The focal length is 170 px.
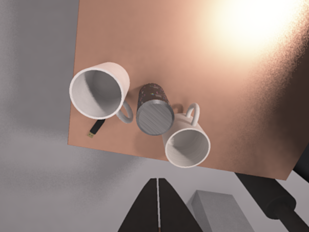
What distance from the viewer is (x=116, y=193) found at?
64.68 inches

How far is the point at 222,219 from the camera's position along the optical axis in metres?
1.408

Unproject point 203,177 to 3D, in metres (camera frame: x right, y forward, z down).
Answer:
(0.458, 1.633, 0.576)

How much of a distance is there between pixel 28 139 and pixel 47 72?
1.884 ft

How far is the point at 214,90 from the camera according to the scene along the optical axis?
364 millimetres

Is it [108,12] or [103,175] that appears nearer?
[108,12]

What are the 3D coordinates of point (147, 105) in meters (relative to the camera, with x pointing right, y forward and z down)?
(-0.009, 0.228, -0.014)

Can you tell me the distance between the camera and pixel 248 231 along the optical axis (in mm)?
1358

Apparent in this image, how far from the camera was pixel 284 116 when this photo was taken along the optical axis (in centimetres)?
39.5

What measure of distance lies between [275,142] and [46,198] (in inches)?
73.74

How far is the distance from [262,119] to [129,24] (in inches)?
13.68

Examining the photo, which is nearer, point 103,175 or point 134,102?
point 134,102

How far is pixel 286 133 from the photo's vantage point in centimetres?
41.1

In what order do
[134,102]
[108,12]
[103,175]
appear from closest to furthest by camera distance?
[108,12] → [134,102] → [103,175]

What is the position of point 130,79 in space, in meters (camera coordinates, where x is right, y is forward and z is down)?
(-0.047, 0.348, -0.072)

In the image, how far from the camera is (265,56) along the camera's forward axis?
1.133 feet

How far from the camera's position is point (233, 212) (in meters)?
1.507

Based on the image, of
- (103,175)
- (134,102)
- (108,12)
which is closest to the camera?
(108,12)

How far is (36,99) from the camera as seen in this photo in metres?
1.295

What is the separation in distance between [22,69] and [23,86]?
126mm

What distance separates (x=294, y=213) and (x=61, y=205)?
1821 millimetres

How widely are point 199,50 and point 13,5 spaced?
4.362 ft
